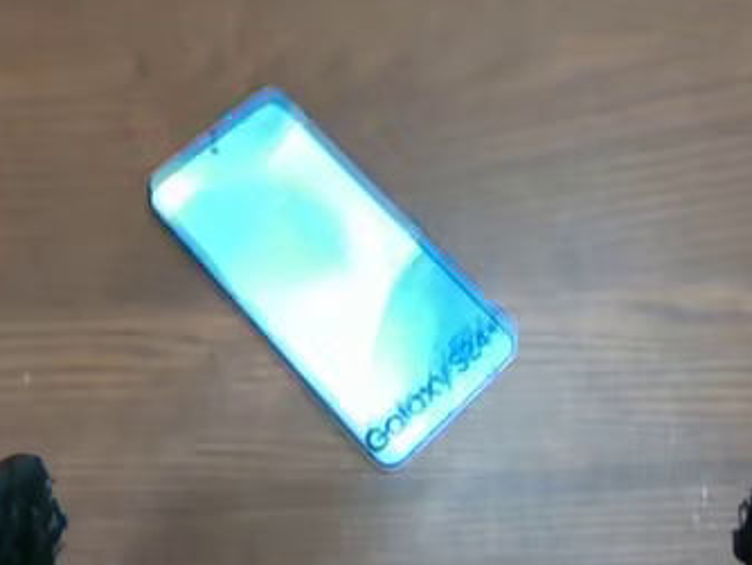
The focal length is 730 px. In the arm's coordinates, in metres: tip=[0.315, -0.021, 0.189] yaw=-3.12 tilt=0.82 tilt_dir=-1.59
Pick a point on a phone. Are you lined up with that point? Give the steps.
Phone: at (379, 323)
Spot straight below the gripper: (388, 508)
Error right in the image ≈ -0.005 m
Error up in the image ≈ 0.070 m
Image right, in the arm's axes = (cos(yaw), sin(yaw)) = (cos(-3.12), sin(-3.12)) = (-1.000, -0.022)
Image up, in the arm's axes = (-sin(yaw), cos(yaw)) = (0.022, -1.000)
Move = error right · image right + error up · image up = -0.005 · (-1.000, -0.022) + 0.070 · (0.022, -1.000) = (0.007, -0.070) m
Goal = tip + move = (0.315, -0.021) + (0.007, -0.070) = (0.322, -0.091) m
Distance to move = √(0.007² + (-0.070)²) = 0.070 m
Lined up (within 0.02 m)? 0.070 ≥ 0.02, so no
